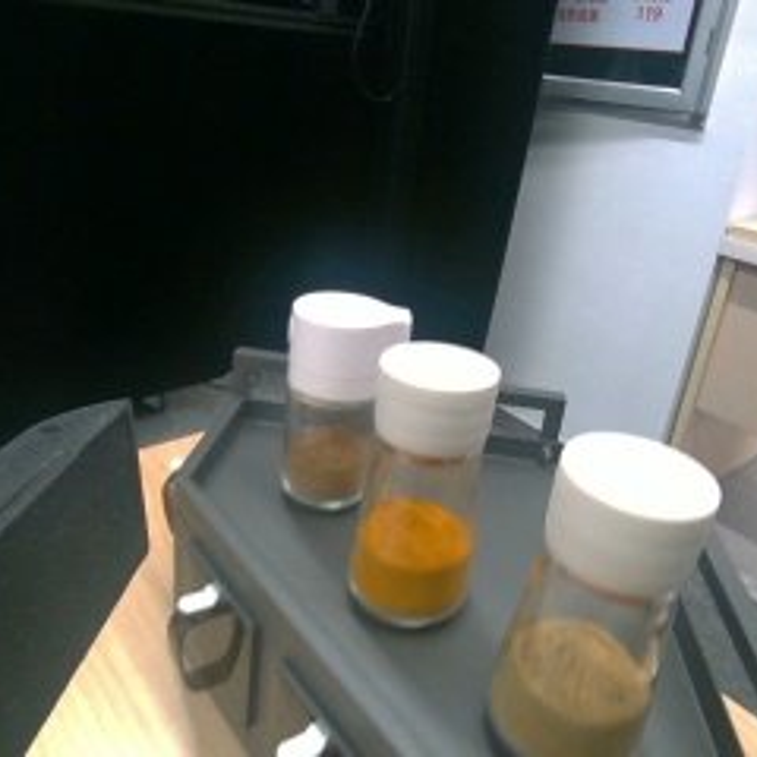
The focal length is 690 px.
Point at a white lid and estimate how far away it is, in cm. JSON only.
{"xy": [638, 537], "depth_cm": 23.1}
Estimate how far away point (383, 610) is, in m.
0.339
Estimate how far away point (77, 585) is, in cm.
7.9
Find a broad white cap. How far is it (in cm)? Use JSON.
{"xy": [440, 376], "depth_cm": 30.9}
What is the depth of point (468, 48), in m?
1.709
